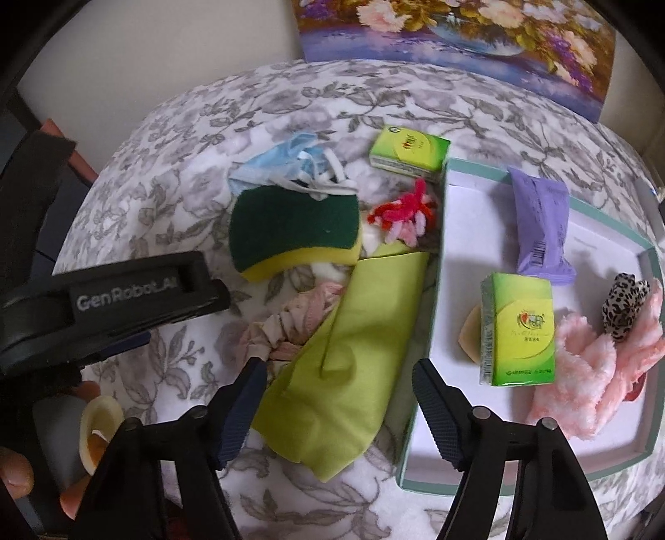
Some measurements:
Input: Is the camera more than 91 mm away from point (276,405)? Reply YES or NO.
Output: YES
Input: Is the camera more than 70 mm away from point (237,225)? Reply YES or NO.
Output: YES
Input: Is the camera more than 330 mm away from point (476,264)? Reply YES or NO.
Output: NO
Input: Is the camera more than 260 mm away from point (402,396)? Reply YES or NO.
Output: NO
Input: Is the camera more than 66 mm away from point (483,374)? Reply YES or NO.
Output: YES
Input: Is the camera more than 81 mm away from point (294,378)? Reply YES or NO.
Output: YES
